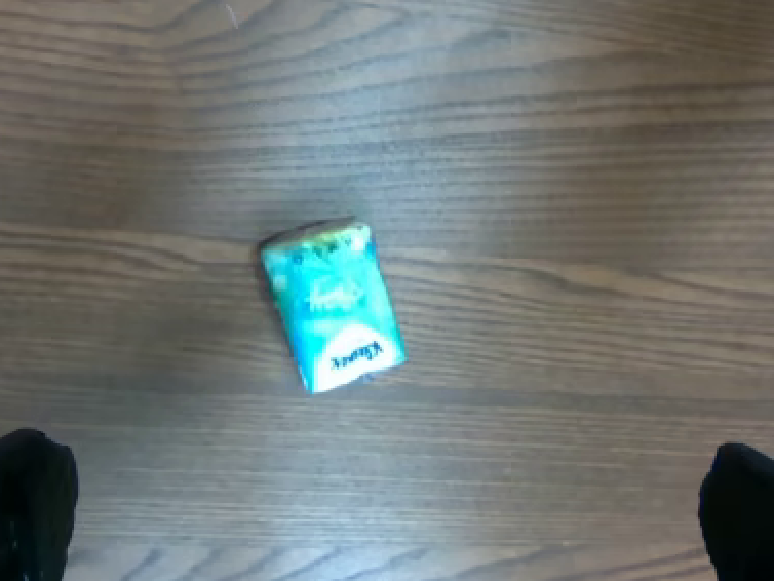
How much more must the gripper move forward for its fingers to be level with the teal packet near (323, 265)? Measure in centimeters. 20.2 cm
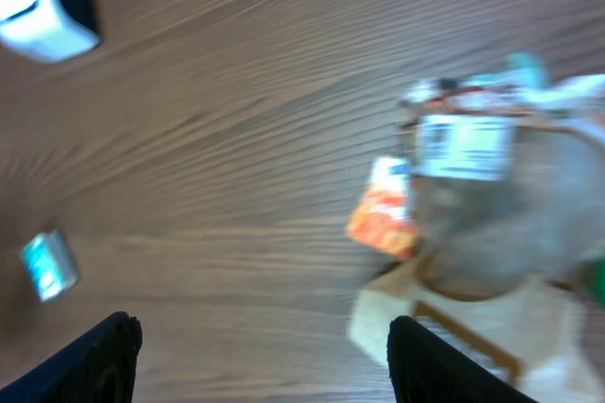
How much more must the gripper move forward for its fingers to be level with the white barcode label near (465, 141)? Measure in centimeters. 14.0 cm
